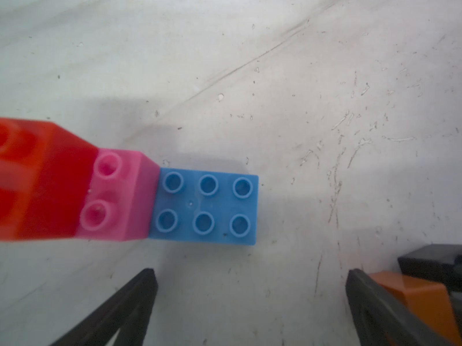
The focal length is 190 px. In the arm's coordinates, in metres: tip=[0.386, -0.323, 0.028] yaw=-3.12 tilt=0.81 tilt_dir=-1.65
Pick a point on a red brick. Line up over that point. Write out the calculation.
Red brick: pixel (35, 180)
Going straight down, the gripper lands at: (252, 277)
Offset right in the image ~ -0.064 m
Offset up in the image ~ 0.031 m
Image right, in the arm's axes = (cos(yaw), sin(yaw)) = (cos(-3.12), sin(-3.12)) = (-1.000, -0.022)
Image up, in the arm's axes = (-sin(yaw), cos(yaw)) = (0.022, -1.000)
Move = offset right * image right + offset up * image up = -0.064 * (-1.000, -0.022) + 0.031 * (0.022, -1.000) = (0.065, -0.030) m
Target = tip + move = (0.386, -0.323) + (0.065, -0.030) = (0.451, -0.353) m
Distance to move = sqrt(0.065**2 + (-0.030)**2) = 0.072 m
Lined up to begin with (within 0.02 m)? 0.072 >= 0.02, so no
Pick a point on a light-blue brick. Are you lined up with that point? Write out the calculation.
Light-blue brick: pixel (206, 206)
Going straight down, the gripper lands at: (252, 277)
Offset right in the image ~ -0.023 m
Offset up in the image ~ 0.031 m
Image right, in the arm's axes = (cos(yaw), sin(yaw)) = (cos(-3.12), sin(-3.12)) = (-1.000, -0.022)
Image up, in the arm's axes = (-sin(yaw), cos(yaw)) = (0.022, -1.000)
Move = offset right * image right + offset up * image up = -0.023 * (-1.000, -0.022) + 0.031 * (0.022, -1.000) = (0.024, -0.030) m
Target = tip + move = (0.386, -0.323) + (0.024, -0.030) = (0.410, -0.353) m
Distance to move = sqrt(0.024**2 + (-0.030)**2) = 0.038 m
Lined up (within 0.02 m)? 0.038 >= 0.02, so no
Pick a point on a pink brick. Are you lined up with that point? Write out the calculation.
Pink brick: pixel (122, 195)
Going straight down, the gripper lands at: (252, 277)
Offset right in the image ~ -0.050 m
Offset up in the image ~ 0.031 m
Image right, in the arm's axes = (cos(yaw), sin(yaw)) = (cos(-3.12), sin(-3.12)) = (-1.000, -0.022)
Image up, in the arm's axes = (-sin(yaw), cos(yaw)) = (0.022, -1.000)
Move = offset right * image right + offset up * image up = -0.050 * (-1.000, -0.022) + 0.031 * (0.022, -1.000) = (0.051, -0.030) m
Target = tip + move = (0.386, -0.323) + (0.051, -0.030) = (0.437, -0.353) m
Distance to move = sqrt(0.051**2 + (-0.030)**2) = 0.059 m
Lined up (within 0.02 m)? 0.059 >= 0.02, so no
